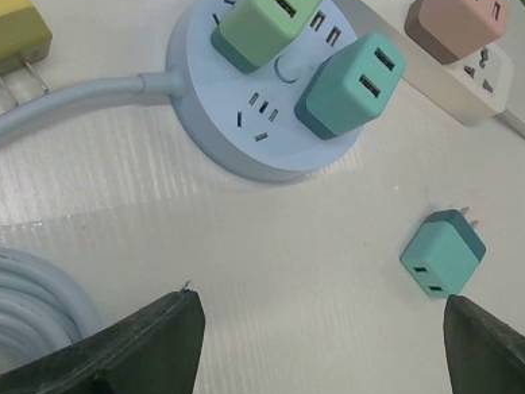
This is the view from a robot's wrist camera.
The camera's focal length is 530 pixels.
Printing this photo line by line beginning at the top, would the green plug at pixel (274, 8) start printing later than the teal plug at pixel (350, 89)?
[a] yes
[b] no
-> [b]
Suppose the planner flips the frame vertically. Which side, right or left, holds the teal plug at pixel (350, 89)?
[a] left
[b] right
-> [b]
